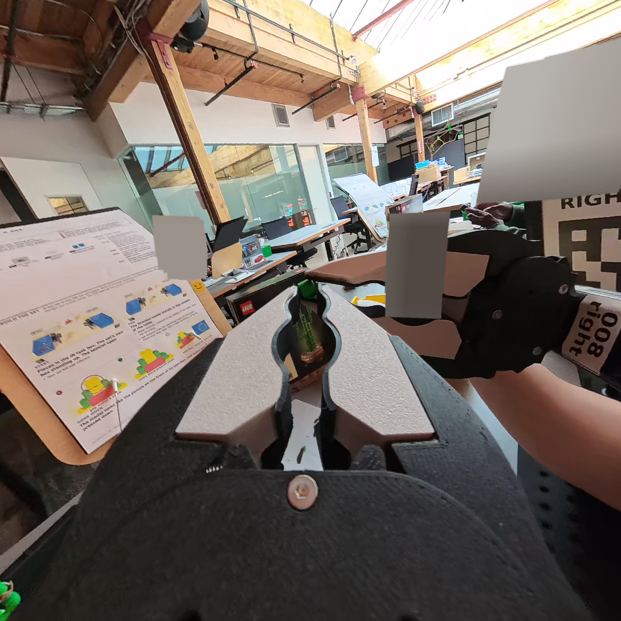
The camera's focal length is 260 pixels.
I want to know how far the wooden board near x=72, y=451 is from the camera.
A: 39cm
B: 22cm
A
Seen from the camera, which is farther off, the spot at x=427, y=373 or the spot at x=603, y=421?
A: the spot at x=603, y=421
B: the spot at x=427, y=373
A
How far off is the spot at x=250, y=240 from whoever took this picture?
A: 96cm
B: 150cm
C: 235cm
C
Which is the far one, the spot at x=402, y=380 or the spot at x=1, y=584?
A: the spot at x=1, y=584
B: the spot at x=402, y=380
A
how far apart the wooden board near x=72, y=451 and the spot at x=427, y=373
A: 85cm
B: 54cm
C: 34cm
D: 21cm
B
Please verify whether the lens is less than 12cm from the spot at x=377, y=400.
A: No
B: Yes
B
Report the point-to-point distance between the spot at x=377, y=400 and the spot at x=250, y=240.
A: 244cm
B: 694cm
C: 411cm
A
